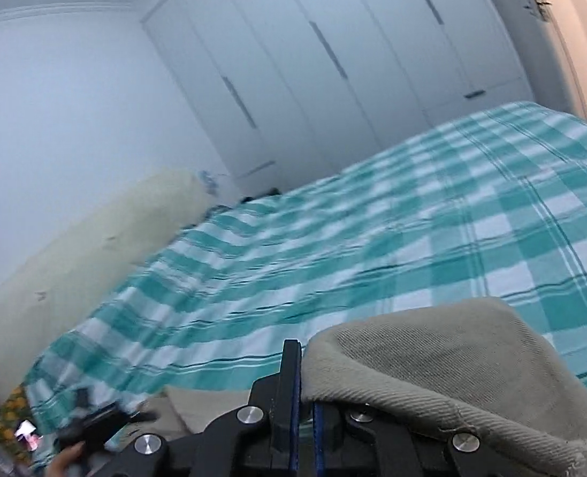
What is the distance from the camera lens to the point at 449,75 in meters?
1.85

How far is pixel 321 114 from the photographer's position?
2.27 m

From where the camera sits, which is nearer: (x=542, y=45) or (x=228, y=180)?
(x=542, y=45)

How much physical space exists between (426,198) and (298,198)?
81.1 cm

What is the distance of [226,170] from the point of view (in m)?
2.67

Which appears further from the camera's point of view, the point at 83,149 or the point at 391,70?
the point at 391,70

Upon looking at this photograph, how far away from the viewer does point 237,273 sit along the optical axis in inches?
44.21

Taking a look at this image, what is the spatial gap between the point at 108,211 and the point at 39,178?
428 mm

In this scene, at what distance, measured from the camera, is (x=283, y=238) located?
49.36 inches

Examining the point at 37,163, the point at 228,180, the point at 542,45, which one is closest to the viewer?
the point at 37,163

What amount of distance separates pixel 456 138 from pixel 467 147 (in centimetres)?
17.9

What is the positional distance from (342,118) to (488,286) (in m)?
2.01

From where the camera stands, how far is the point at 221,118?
2500 mm

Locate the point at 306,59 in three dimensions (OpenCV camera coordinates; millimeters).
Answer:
(86, -1273, 2093)

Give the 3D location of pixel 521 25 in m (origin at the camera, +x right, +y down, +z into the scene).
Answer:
(1.535, -1.518, 1.496)

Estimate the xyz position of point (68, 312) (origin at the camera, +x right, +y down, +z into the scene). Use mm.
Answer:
(-865, 265, 1024)

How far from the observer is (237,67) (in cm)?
224.8

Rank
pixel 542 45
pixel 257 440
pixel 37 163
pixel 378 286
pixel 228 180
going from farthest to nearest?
pixel 228 180
pixel 542 45
pixel 37 163
pixel 378 286
pixel 257 440

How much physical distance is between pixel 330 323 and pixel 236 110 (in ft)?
7.28

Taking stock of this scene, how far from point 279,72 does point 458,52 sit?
1.27 m

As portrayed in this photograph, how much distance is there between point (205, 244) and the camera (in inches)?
53.64

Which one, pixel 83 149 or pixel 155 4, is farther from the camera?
pixel 155 4

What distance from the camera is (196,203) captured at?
189.6cm
